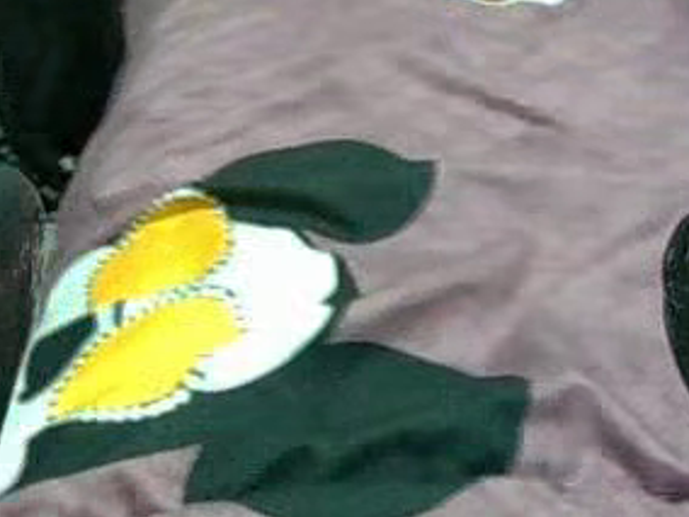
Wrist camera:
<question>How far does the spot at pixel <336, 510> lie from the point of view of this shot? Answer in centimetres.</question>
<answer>26.5 cm.</answer>
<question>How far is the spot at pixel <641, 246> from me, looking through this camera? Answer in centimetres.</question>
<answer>37.7 cm.</answer>
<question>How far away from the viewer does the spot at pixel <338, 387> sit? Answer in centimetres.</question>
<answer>30.9 cm.</answer>
